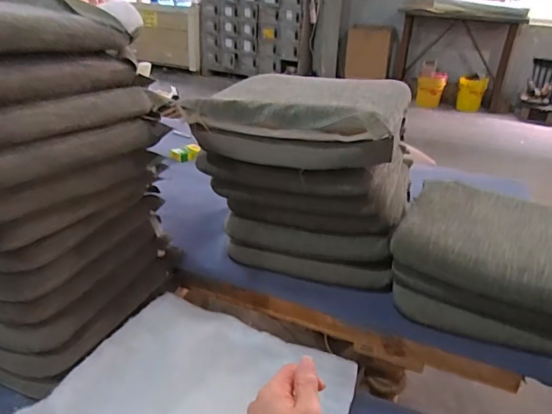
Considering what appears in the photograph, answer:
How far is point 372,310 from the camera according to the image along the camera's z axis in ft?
3.62

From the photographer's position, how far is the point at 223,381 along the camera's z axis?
3.178 ft

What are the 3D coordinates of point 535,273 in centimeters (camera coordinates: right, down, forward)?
(49.8, 12.8, 87.6)

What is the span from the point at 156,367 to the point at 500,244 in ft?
2.55

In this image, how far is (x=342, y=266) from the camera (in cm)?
110.2

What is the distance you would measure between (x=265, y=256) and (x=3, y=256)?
0.58 metres

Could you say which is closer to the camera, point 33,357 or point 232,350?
point 33,357

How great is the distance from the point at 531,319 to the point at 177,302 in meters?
0.80

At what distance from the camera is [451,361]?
3.453ft

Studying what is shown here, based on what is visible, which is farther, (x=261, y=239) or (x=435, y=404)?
(x=435, y=404)

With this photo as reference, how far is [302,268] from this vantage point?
113.8 cm

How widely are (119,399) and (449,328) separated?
713 mm

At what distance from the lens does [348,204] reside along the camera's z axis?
1030 millimetres

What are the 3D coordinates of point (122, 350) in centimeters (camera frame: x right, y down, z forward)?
(-33.7, 31.5, 100.0)

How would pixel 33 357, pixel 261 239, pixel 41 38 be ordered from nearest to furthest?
pixel 41 38 < pixel 33 357 < pixel 261 239

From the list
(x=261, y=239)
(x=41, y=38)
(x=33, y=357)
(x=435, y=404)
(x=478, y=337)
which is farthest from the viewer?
(x=435, y=404)

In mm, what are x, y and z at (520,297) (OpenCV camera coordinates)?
(460, 170, 857)

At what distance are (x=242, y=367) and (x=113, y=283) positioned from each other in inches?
13.77

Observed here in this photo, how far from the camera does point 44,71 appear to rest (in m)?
0.76

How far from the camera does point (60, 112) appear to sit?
30.28 inches

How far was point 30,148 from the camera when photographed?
0.72 m

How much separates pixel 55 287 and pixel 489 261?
0.86 metres

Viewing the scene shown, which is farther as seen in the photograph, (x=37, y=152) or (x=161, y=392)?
(x=161, y=392)
